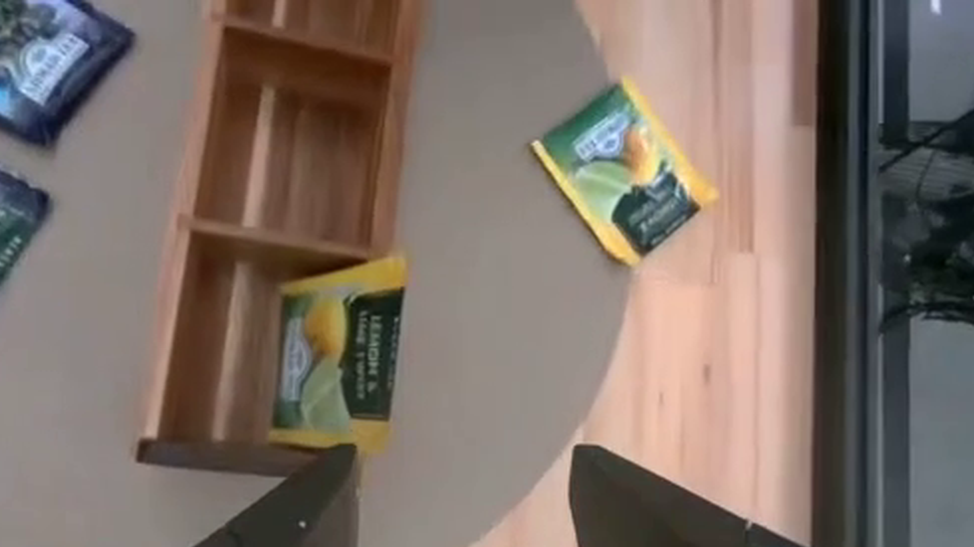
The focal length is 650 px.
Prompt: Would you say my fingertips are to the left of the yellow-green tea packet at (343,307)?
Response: no

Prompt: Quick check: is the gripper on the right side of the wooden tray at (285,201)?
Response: yes

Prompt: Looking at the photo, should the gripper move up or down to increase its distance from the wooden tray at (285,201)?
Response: down

